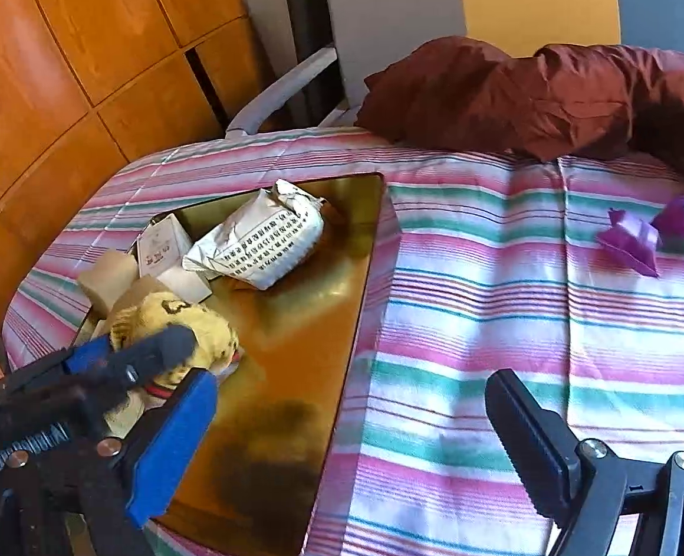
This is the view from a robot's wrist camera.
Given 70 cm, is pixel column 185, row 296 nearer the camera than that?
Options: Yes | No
Yes
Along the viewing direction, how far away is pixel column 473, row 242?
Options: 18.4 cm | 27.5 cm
27.5 cm
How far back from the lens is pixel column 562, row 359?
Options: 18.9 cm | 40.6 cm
18.9 cm
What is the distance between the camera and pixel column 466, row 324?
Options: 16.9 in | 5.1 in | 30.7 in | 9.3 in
9.3 in
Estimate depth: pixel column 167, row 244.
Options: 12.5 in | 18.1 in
12.5 in
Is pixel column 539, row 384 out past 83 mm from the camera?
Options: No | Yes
Yes
